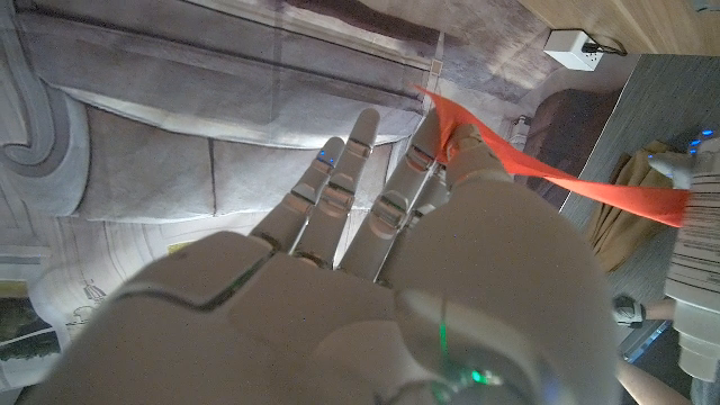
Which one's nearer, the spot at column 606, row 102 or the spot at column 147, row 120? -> The spot at column 147, row 120
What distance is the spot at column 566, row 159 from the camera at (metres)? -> About 0.887m
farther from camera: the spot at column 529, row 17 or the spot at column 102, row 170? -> The spot at column 529, row 17
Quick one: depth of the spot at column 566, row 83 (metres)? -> About 0.762m
